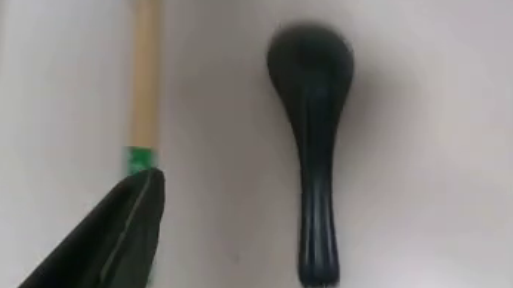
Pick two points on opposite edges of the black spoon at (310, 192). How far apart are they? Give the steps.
Physical size ~ 14.0 cm
Edge pixels: (310, 24), (310, 287)
Size in the image = 287 - 24 = 263 px
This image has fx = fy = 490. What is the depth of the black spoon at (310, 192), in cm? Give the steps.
Distance from the camera = focal length * physical size / size in the image = 490 * 14.0 / 263 = 26.1 cm
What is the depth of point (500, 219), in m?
0.273
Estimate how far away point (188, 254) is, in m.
0.262
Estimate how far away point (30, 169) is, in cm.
25.5
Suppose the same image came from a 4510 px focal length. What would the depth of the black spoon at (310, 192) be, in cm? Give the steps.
Distance from the camera = focal length * physical size / size in the image = 4510 * 14.0 / 263 = 240.1 cm
